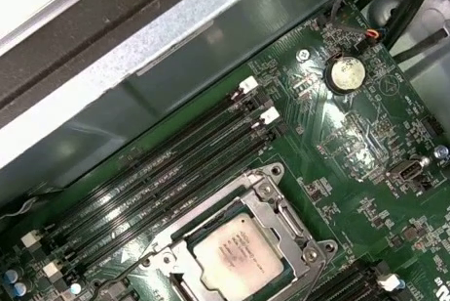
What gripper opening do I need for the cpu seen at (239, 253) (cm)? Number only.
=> 4.4
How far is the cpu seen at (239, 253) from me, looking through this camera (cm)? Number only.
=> 22.1
